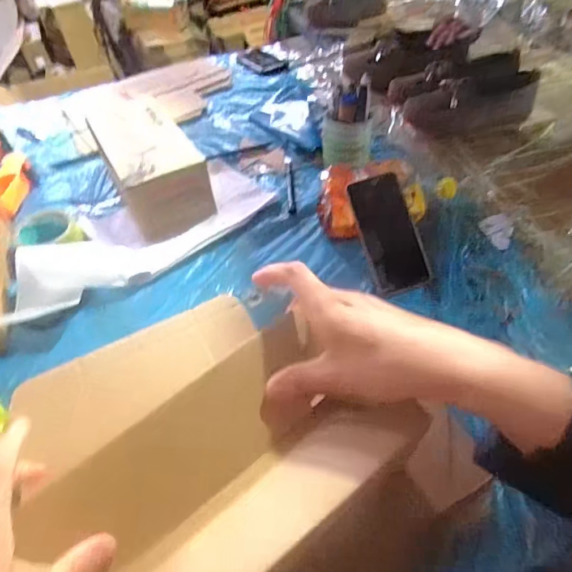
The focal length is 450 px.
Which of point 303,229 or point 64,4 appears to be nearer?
point 303,229

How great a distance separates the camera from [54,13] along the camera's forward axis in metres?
2.231

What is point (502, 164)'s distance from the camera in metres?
0.748

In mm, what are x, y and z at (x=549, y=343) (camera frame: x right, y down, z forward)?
(306, 67, 522)

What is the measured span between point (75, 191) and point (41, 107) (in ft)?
1.691

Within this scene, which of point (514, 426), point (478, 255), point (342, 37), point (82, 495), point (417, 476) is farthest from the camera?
point (342, 37)

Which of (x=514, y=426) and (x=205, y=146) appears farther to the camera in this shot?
(x=205, y=146)

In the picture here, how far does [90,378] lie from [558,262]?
1.959 ft

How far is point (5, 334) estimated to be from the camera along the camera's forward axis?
586 millimetres

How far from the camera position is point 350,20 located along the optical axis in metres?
1.190

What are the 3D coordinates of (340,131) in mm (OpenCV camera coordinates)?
(94, -267, 774)

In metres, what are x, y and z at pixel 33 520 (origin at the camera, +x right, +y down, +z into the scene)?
(-0.151, 0.140, 0.269)

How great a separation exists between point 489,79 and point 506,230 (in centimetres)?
38.8

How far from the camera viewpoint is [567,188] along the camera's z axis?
69.4 cm

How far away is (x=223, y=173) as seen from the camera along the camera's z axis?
820 millimetres

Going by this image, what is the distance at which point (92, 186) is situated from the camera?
82.4 cm

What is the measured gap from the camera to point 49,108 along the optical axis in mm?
1148

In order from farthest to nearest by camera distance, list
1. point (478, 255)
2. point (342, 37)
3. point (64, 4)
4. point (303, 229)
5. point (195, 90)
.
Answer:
point (64, 4) > point (342, 37) > point (195, 90) > point (303, 229) > point (478, 255)

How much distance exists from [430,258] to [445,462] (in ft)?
1.028

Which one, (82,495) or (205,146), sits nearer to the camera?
(82,495)

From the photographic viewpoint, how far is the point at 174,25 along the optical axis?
2.337 metres

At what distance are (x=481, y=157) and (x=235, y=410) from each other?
27.19 inches

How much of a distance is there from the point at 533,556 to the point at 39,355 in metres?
0.603
